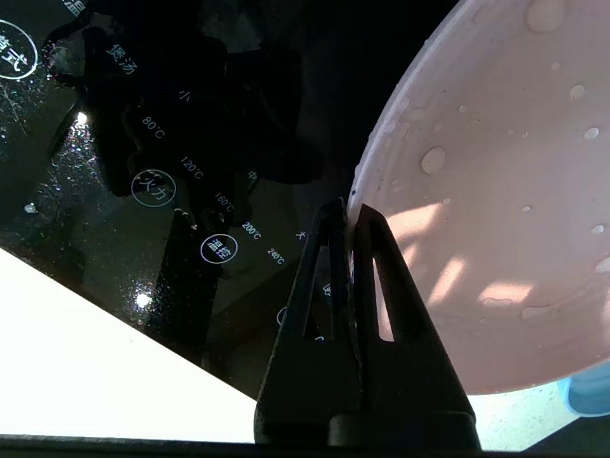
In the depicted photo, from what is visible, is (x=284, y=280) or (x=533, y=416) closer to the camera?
(x=284, y=280)

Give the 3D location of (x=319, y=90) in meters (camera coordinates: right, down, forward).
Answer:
(0.004, -0.039, 0.117)

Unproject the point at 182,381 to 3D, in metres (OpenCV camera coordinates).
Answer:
(-0.054, 0.068, 0.181)

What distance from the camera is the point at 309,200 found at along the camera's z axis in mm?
139

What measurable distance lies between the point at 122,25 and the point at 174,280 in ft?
0.26

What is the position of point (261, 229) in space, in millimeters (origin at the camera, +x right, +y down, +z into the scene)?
(-15, 0, 140)

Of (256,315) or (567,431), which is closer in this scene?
(256,315)

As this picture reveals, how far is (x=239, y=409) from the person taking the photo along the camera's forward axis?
20.7cm

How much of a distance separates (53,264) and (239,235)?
0.06 metres

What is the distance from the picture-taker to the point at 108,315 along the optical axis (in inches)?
5.73

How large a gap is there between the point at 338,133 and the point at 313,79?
0.02m

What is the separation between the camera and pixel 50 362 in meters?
0.15

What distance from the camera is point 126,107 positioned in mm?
104

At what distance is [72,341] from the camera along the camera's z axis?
0.488 feet

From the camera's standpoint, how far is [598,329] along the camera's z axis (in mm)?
192

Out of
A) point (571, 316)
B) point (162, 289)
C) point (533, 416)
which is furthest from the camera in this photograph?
point (533, 416)

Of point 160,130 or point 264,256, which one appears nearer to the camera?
point 160,130

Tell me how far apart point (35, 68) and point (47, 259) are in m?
0.06

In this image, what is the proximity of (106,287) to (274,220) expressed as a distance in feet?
0.20

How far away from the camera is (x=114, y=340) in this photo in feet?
0.51

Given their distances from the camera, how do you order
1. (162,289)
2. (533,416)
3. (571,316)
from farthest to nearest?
(533,416) > (571,316) > (162,289)

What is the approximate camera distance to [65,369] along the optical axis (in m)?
0.16

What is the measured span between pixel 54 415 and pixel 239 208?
125mm
